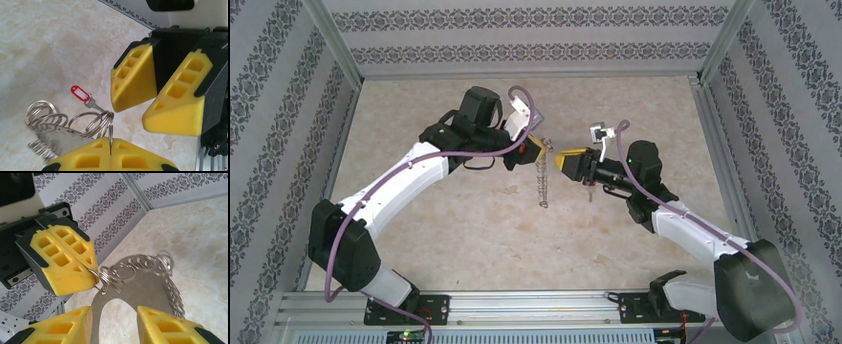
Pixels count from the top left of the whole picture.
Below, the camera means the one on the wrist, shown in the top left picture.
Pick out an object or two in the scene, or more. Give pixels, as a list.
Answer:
- keyring (57, 137)

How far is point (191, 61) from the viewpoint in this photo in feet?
0.369

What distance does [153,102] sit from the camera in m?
0.107

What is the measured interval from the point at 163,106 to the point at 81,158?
0.058 m

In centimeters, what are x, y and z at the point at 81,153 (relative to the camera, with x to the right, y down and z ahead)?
(-1.4, 3.1, 7.3)

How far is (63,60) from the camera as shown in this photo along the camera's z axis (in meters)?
0.400

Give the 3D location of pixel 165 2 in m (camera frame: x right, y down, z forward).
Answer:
(0.042, -0.067, 0.133)

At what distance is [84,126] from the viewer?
33.4 cm

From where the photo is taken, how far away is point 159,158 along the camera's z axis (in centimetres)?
6.9

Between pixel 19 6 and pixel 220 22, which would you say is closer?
pixel 220 22

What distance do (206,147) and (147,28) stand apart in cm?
41.0

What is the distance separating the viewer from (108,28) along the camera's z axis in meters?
0.512

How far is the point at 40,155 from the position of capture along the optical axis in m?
0.284

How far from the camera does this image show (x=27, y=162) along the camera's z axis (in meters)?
0.272

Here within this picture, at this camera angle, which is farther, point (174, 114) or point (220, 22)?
point (220, 22)

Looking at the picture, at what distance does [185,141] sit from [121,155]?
1.241ft

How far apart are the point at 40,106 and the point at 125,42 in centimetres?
31.1
